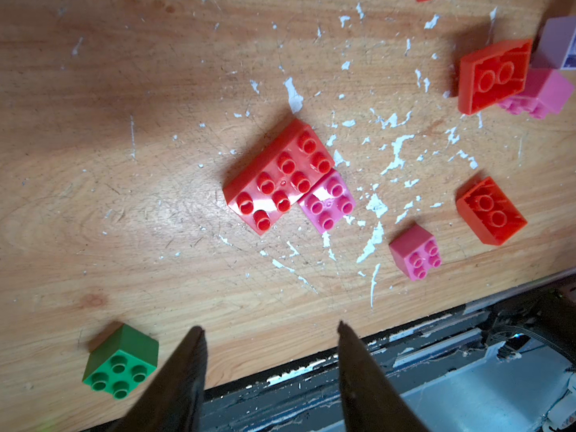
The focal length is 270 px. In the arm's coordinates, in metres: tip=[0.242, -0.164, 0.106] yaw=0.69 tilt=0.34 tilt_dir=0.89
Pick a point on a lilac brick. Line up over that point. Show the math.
Lilac brick: pixel (327, 202)
Spot straight below the gripper: (222, 216)
Offset right in the image ≈ 0.065 m
Offset up in the image ≈ 0.008 m
Image right, in the arm's axes = (cos(yaw), sin(yaw)) = (cos(0.69), sin(0.69)) = (0.771, 0.637)
Image up, in the arm's axes = (-sin(yaw), cos(yaw)) = (-0.637, 0.771)
Move = offset right × image right + offset up × image up = 0.065 × (0.771, 0.637) + 0.008 × (-0.637, 0.771) = (0.045, 0.048) m
New position = tip + move = (0.242, -0.164) + (0.045, 0.048) = (0.287, -0.116) m
Distance to move = √(0.045² + 0.048²) = 0.066 m
Lined up to begin with (within 0.02 m)? 0.066 ≥ 0.02, so no
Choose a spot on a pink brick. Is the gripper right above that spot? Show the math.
Pink brick: pixel (414, 249)
Spot straight below the gripper: (222, 216)
Offset right in the image ≈ 0.151 m
Offset up in the image ≈ -0.046 m
Image right, in the arm's axes = (cos(yaw), sin(yaw)) = (cos(0.69), sin(0.69)) = (0.771, 0.637)
Image up, in the arm's axes = (-sin(yaw), cos(yaw)) = (-0.637, 0.771)
Move = offset right × image right + offset up × image up = 0.151 × (0.771, 0.637) + (-0.046) × (-0.637, 0.771) = (0.146, 0.061) m
New position = tip + move = (0.242, -0.164) + (0.146, 0.061) = (0.388, -0.103) m
Distance to move = √(0.146² + 0.061²) = 0.158 m
Lined up (within 0.02 m)? 0.158 ≥ 0.02, so no
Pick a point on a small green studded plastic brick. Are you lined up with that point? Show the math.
Small green studded plastic brick: pixel (122, 362)
Spot straight below the gripper: (222, 216)
Offset right in the image ≈ -0.072 m
Offset up in the image ≈ -0.075 m
Image right, in the arm's axes = (cos(yaw), sin(yaw)) = (cos(0.69), sin(0.69)) = (0.771, 0.637)
Image up, in the arm's axes = (-sin(yaw), cos(yaw)) = (-0.637, 0.771)
Move = offset right × image right + offset up × image up = -0.072 × (0.771, 0.637) + (-0.075) × (-0.637, 0.771) = (-0.008, -0.104) m
New position = tip + move = (0.242, -0.164) + (-0.008, -0.104) = (0.234, -0.268) m
Distance to move = √((-0.008)² + (-0.104)²) = 0.104 m
Lined up (within 0.02 m)? 0.104 ≥ 0.02, so no
